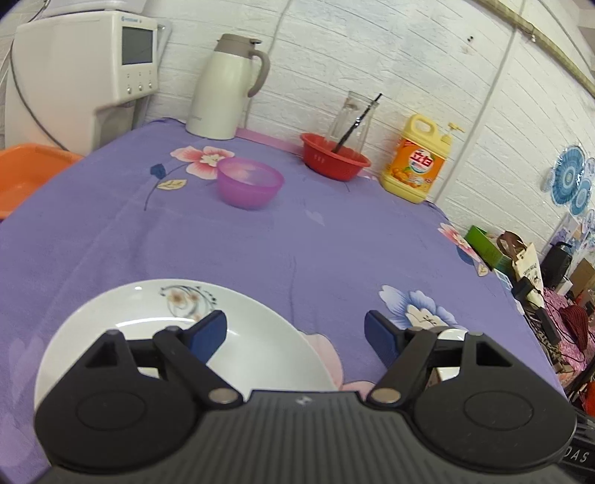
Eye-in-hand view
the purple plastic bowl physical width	8.2 centimeters.
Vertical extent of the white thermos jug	23.1 centimeters.
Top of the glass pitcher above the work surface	18.8 centimeters.
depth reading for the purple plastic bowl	33.5 centimeters.
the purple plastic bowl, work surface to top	4.3 centimeters.
